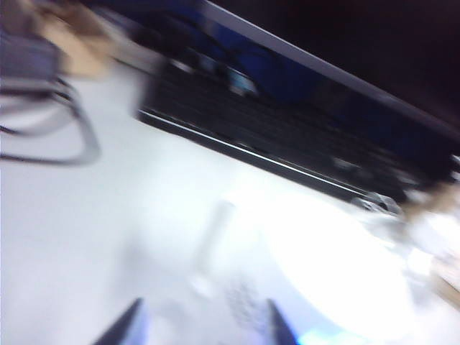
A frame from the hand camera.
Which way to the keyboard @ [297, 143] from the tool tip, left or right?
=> right
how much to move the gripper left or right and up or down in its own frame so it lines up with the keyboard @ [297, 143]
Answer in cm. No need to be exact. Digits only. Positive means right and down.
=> (9, 11)
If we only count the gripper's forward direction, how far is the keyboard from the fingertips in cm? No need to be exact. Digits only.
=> 37
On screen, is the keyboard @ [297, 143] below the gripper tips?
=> no
